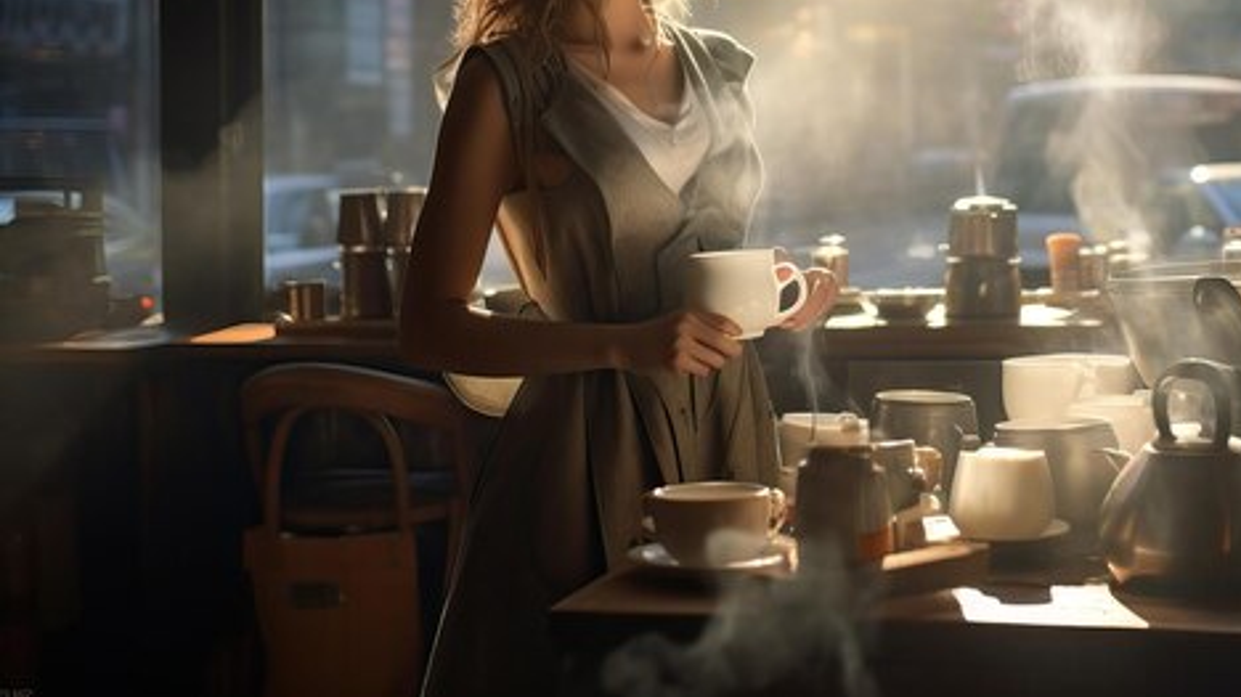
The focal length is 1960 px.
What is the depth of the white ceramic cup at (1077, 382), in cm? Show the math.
Opposite edges: (1001, 390), (1137, 380)
Actual size ≈ 16.3 cm
Size in the image = √((1137 - 1001)² + (390 - 380)²) = 136 px
Distance from the camera = focal length × actual size / size in the image = 1960 × 16.3 / 136 = 234.9 cm
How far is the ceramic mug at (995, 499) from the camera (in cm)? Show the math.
Opposite edges: (949, 495), (1054, 495)
Actual size ≈ 10.5 cm
Size in the image = 1054 - 949 = 105 px
Distance from the camera = focal length × actual size / size in the image = 1960 × 10.5 / 105 = 196.0 cm
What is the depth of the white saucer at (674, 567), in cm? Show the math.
Opposite edges: (628, 559), (792, 559)
Actual size ≈ 15.2 cm
Size in the image = 792 - 628 = 164 px
Distance from the camera = focal length × actual size / size in the image = 1960 × 15.2 / 164 = 181.7 cm
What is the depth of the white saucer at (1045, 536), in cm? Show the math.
Opposite edges: (960, 537), (1070, 529)
Actual size ≈ 11.0 cm
Size in the image = √((1070 - 960)² + (537 - 529)²) = 110 px
Distance from the camera = focal length × actual size / size in the image = 1960 × 11.0 / 110 = 196.0 cm
